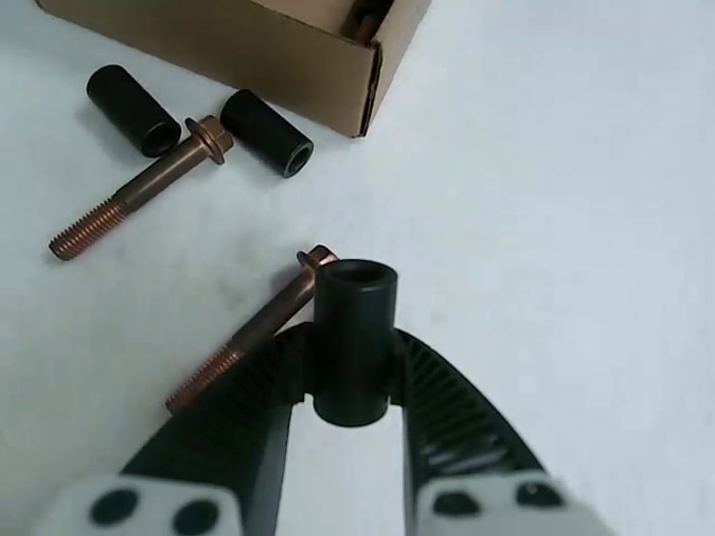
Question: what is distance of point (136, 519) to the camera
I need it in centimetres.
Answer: 7.1 cm

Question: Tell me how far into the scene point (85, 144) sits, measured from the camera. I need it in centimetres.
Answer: 19.4 cm

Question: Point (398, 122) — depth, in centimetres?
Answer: 21.4 cm

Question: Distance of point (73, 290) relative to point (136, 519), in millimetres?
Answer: 131 mm

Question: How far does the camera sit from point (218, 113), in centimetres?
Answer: 20.6 cm

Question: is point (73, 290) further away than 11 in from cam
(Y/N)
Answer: N

